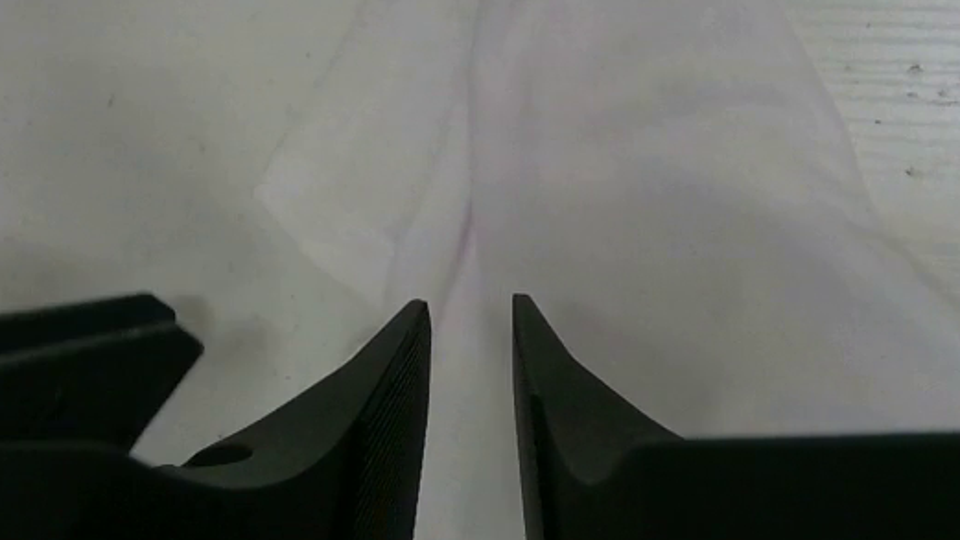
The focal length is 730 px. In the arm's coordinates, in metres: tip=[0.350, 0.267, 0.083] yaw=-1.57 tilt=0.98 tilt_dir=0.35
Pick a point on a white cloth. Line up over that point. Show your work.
White cloth: at (573, 94)
Going straight down, the gripper lands at: (574, 293)
Offset right in the picture ~ 0.003 m
Offset up in the picture ~ 0.054 m
Picture right, in the arm's axes = (cos(yaw), sin(yaw)) = (cos(-1.57), sin(-1.57)) = (0.001, -1.000)
Picture up, in the arm's axes = (-sin(yaw), cos(yaw)) = (1.000, 0.001)
Move = offset right * picture right + offset up * picture up = 0.003 * (0.001, -1.000) + 0.054 * (1.000, 0.001) = (0.054, -0.003) m
Target = tip + move = (0.350, 0.267) + (0.054, -0.003) = (0.404, 0.264) m
Length of the move = sqrt(0.054**2 + (-0.003)**2) = 0.054 m
Lined up before moving (within 0.02 m)? 0.054 >= 0.02, so no
